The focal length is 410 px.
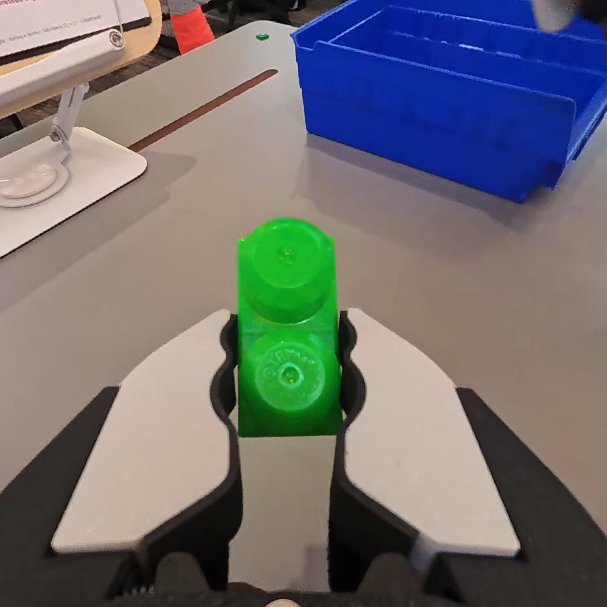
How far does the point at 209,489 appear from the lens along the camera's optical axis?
0.066m

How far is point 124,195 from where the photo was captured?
0.449 meters

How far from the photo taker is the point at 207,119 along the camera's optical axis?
0.555 m

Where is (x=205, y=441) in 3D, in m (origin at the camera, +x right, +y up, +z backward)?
(-0.019, -0.027, -0.076)

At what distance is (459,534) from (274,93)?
0.630 metres

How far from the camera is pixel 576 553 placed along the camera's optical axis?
0.059 metres

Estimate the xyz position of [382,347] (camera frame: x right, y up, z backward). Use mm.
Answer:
(20, -12, -106)

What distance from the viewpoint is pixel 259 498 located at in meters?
0.237

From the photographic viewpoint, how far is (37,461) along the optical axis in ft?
0.232

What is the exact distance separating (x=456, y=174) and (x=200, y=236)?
0.880 ft

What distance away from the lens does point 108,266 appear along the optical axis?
37.6cm

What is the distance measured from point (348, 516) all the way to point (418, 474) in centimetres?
1.4

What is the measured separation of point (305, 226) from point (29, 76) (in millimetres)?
333

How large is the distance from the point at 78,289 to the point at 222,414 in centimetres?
33.0

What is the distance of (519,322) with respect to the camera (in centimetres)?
32.4

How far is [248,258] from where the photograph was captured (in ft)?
0.364

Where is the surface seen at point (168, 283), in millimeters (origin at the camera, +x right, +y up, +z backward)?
(-121, 16, -360)
